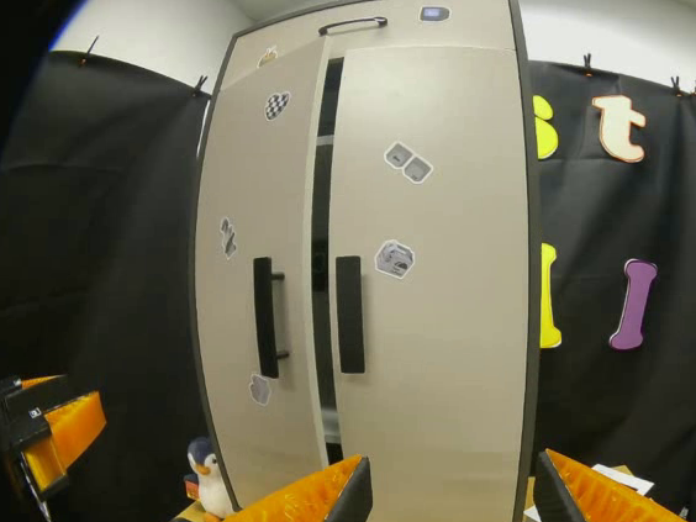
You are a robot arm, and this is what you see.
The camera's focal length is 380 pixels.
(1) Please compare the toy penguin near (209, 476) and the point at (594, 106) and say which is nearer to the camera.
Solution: the toy penguin near (209, 476)
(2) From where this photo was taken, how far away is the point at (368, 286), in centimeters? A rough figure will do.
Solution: roughly 43 cm
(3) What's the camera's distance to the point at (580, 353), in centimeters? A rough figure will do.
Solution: roughly 86 cm
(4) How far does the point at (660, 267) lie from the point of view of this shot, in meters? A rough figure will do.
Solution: roughly 0.82 m
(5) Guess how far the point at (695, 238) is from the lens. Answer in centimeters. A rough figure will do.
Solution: roughly 76 cm
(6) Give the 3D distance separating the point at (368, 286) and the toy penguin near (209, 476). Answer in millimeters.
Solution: roughly 642 mm
